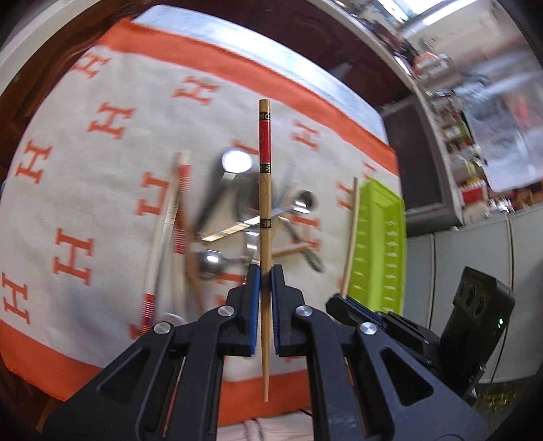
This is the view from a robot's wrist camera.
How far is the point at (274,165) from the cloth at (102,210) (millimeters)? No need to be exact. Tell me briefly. Going straight from the point at (274,165) to the cloth at (102,210) covers 204mm.
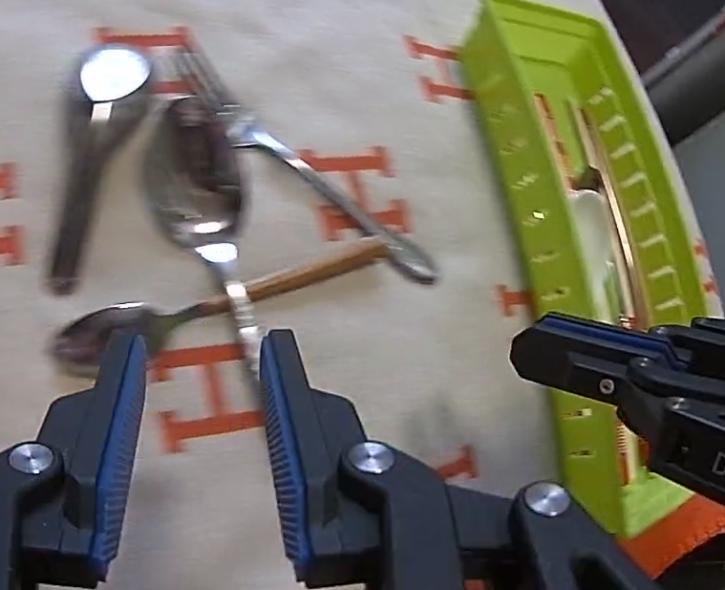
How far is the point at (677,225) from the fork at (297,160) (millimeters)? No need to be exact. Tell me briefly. Going straight from the point at (677,225) to the fork at (297,160) covers 240mm.
